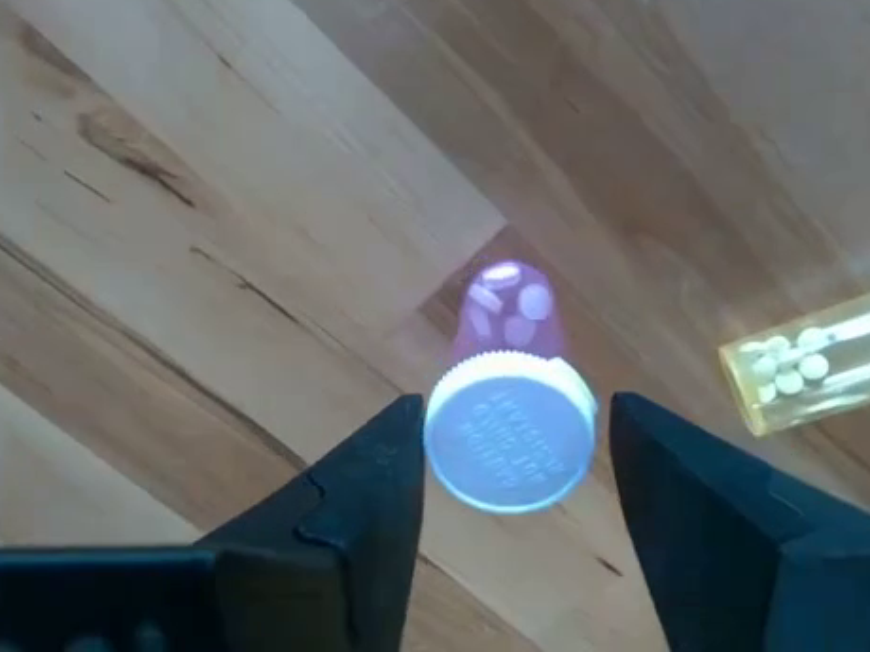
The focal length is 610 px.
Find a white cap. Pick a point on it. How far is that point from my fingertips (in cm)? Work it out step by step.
Where the fingertips would meet: at (530, 417), depth ≈ 10.9 cm
White cap: at (509, 418), depth ≈ 8.7 cm
Ahead = object depth − fingertip depth = 8.7 − 10.9 = -2.2 cm
Right of the fingertips ≈ -0.5 cm
Down from the fingertips ≈ -0.4 cm
Distance = √(ahead² + right² + down²) = √((-2.2)² + (-0.5)² + (-0.4)²) = 2.3 cm
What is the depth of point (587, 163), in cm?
13.7
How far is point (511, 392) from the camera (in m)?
0.09
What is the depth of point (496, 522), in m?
0.17
